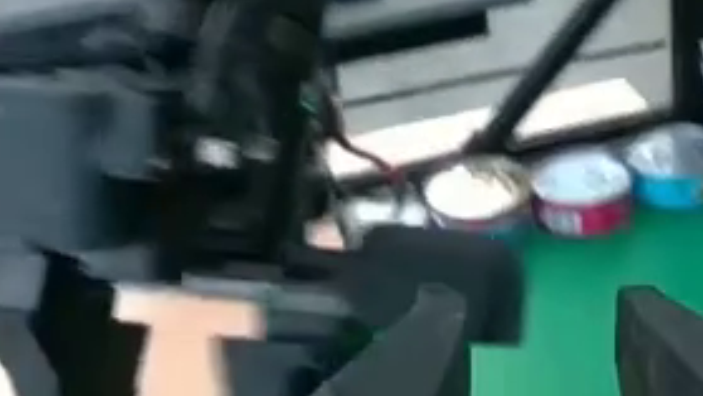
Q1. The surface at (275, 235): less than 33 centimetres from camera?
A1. yes

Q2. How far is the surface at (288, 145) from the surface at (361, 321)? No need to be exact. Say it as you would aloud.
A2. six centimetres

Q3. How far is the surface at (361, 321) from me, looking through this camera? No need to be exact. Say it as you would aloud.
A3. nineteen centimetres

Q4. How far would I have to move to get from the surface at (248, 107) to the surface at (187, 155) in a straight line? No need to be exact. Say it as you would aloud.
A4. three centimetres

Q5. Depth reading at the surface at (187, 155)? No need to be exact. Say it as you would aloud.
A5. nineteen centimetres

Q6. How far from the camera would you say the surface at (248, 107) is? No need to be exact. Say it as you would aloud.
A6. twenty-one centimetres

